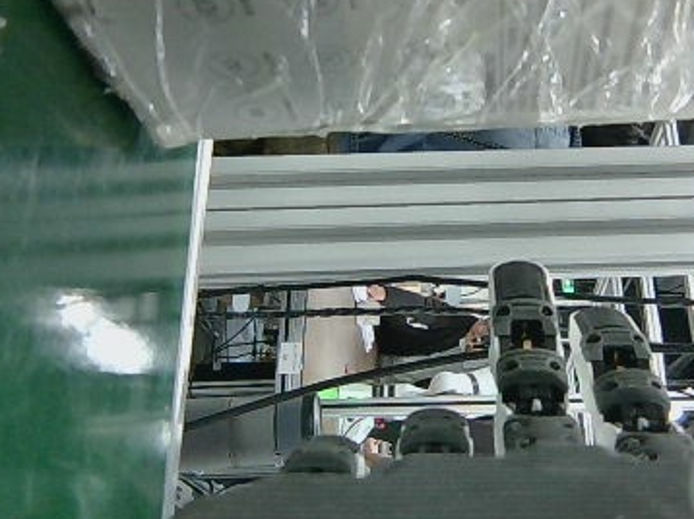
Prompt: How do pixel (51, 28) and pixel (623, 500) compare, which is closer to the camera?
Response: Pixel (623, 500) is closest.

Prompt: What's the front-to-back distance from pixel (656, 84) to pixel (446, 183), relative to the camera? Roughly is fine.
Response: 28 centimeters behind.

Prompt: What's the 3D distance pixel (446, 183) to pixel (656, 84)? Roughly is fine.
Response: It comes to 28 centimeters.

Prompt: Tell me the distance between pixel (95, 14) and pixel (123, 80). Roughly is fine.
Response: Around 2 centimeters, point to point.

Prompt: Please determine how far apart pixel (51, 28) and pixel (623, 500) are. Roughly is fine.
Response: I get 12 centimeters.

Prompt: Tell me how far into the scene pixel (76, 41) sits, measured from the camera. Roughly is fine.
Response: 17 centimeters.

